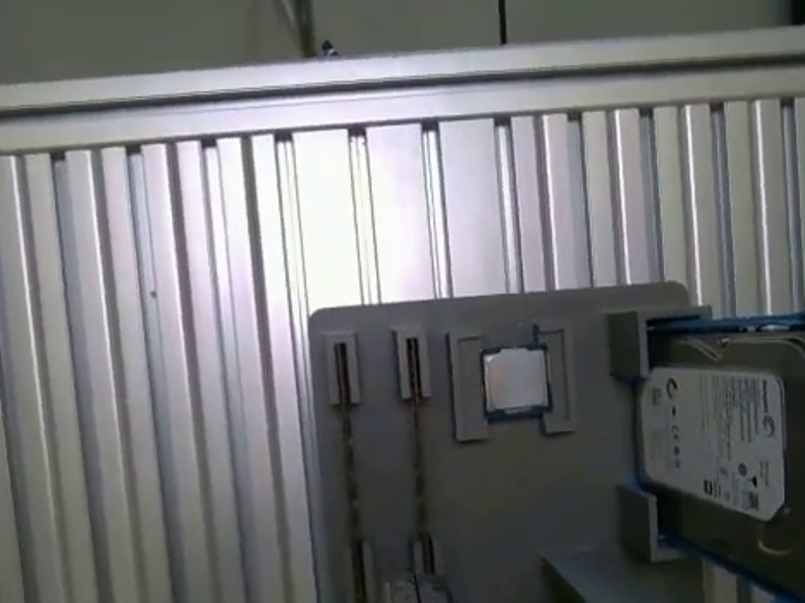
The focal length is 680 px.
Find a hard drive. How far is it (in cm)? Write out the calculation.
Pixel: (768, 480)
Endpoints: (766, 330), (769, 588)
Size in pixels = √((769 − 766)² + (588 − 330)²) = 258 px
True size ≈ 10.1 cm
Distance = focal length × true size / size in pixels = 680 × 10.1 / 258 = 26.6 cm
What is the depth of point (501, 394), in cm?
35.2
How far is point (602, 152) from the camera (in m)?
0.366
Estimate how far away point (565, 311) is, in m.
0.362
